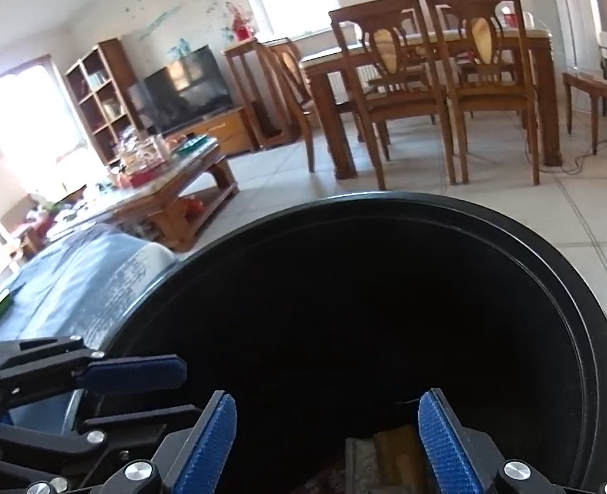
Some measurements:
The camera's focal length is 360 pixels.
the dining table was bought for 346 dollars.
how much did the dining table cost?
the dining table cost 346 dollars.

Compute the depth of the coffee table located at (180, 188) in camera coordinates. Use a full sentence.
Along the camera's viewing axis, the coffee table located at (180, 188) is 2.15 m out.

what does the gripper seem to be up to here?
dropping something into a bin

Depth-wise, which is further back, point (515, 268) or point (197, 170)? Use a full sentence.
Comparing how far point (515, 268) and point (197, 170) are from the camera, the farther is point (197, 170).

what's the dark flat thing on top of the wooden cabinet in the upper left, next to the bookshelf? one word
tv

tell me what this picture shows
a gripper with blue-padded fingers is over a big black bin in a tiled living room with wooden furniture, including a dining table and chairs.

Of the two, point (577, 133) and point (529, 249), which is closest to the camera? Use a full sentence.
From the camera's viewpoint, the closer of point (577, 133) and point (529, 249) is point (529, 249).

